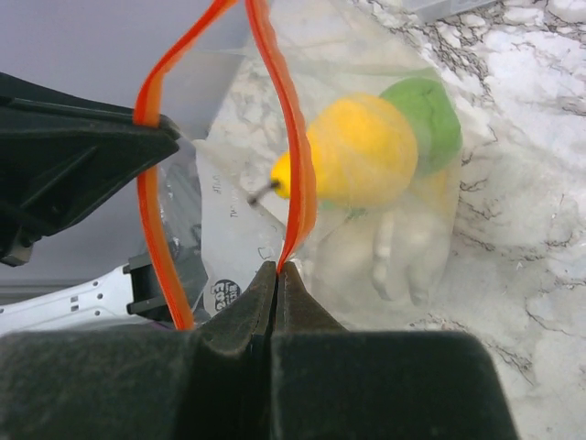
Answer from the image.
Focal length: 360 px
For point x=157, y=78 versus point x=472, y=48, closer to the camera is point x=157, y=78.
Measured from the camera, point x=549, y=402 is 26.6 centimetres away.
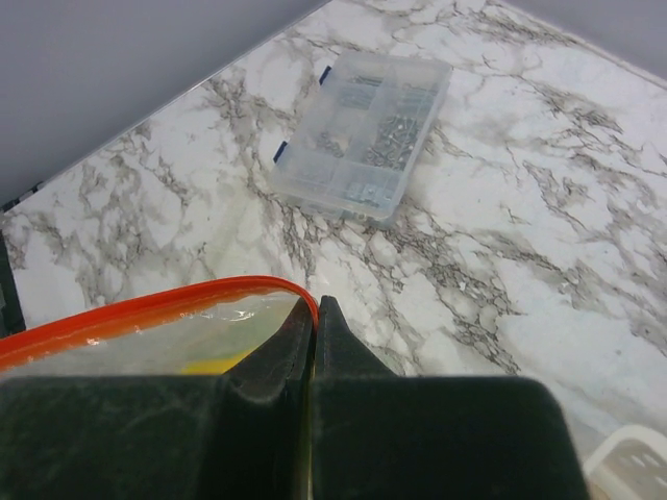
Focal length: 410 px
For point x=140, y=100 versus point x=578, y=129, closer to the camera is point x=578, y=129.
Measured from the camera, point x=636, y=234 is 35.9 centimetres away.
